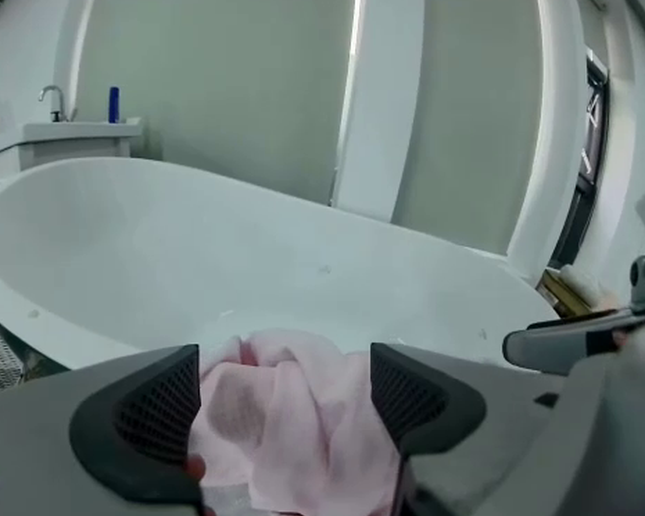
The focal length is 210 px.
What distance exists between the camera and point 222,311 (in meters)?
0.667

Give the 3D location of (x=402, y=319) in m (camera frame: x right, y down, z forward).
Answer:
(0.325, 0.248, 0.822)

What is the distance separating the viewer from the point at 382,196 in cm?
73.5

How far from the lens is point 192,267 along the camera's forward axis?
0.621 meters

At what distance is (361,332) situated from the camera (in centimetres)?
79.2

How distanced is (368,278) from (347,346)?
0.259 metres

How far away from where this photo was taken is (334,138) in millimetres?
766

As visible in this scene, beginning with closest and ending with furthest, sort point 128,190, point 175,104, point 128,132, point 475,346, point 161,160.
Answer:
point 128,190 → point 128,132 → point 175,104 → point 161,160 → point 475,346

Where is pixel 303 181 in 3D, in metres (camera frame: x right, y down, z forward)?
(-0.076, -0.322, 0.838)

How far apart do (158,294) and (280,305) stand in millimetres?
425

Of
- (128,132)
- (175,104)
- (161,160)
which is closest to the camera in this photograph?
(128,132)

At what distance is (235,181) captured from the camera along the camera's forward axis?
66.1 centimetres

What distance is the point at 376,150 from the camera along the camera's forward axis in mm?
666

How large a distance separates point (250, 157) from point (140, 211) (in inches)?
19.02

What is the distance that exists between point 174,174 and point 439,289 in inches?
43.31

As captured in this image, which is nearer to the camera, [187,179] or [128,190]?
[128,190]

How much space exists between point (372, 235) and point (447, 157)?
0.520 m

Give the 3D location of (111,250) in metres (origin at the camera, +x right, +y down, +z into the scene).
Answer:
(-0.589, -0.014, 0.416)

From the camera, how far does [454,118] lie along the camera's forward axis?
29.15 inches

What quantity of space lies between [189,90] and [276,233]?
29.67 inches

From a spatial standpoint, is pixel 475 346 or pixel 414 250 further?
pixel 475 346

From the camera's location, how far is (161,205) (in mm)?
541

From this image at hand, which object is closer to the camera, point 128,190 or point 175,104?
point 128,190
